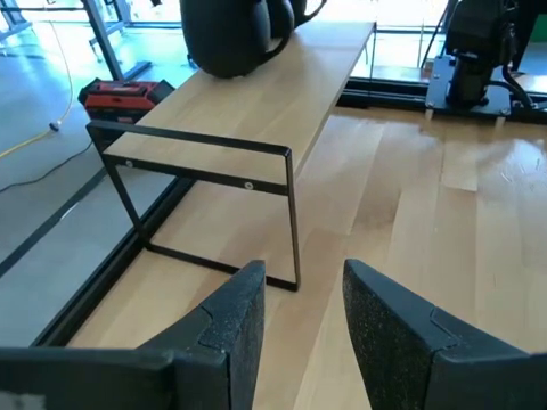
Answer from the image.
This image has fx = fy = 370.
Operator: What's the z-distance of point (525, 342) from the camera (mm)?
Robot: In this image, the depth of point (525, 342) is roughly 342 mm.
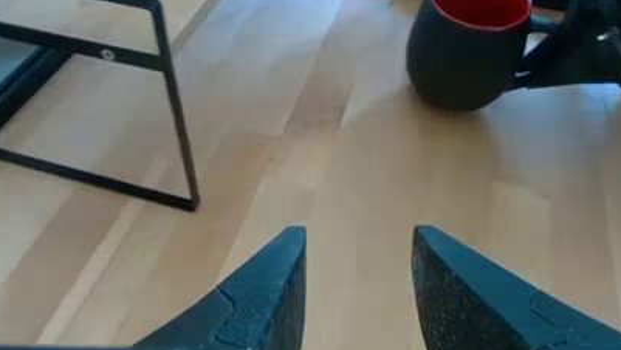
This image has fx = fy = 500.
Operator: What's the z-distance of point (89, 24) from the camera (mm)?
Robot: In this image, the depth of point (89, 24) is roughly 305 mm.
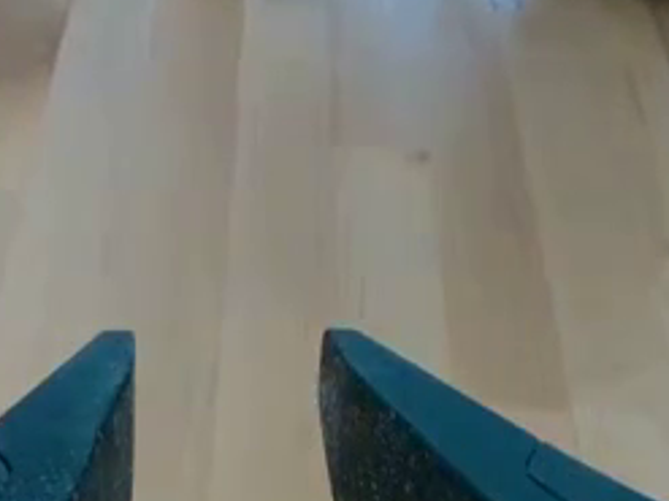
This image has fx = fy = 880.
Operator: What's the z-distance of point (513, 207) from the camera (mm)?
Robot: In this image, the depth of point (513, 207) is roughly 440 mm.
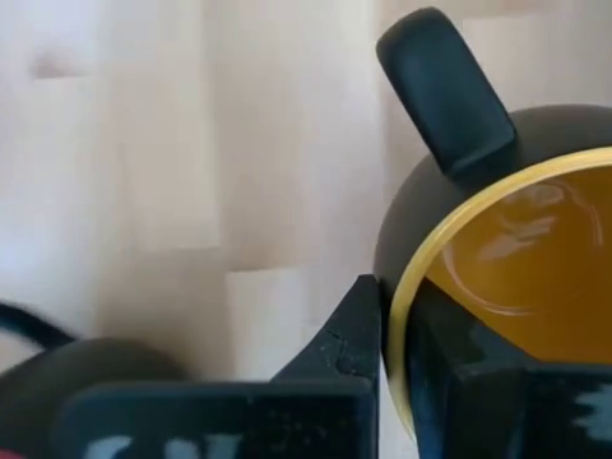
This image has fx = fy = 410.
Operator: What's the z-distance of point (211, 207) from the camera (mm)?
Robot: In this image, the depth of point (211, 207) is roughly 233 mm.
